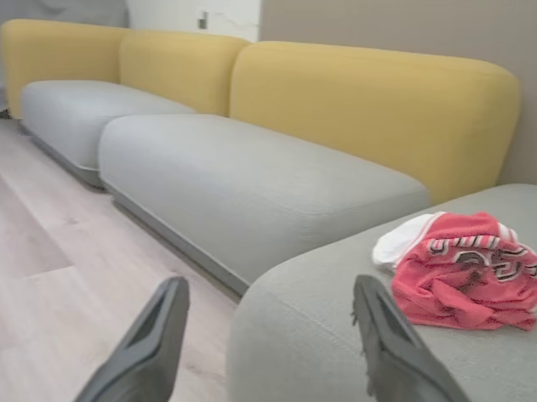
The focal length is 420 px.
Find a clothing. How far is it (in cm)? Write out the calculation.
Position in the image: (467, 286)
Edges: (459, 328), (461, 215)
Apparent span = √((461 − 459)² + (328 − 215)²) = 113 px
True span ≈ 14.1 cm
Depth = focal length × true span / apparent span = 420 × 14.1 / 113 = 52.4 cm
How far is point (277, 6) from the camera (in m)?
2.03
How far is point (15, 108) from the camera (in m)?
2.55
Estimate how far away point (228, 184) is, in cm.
107.4
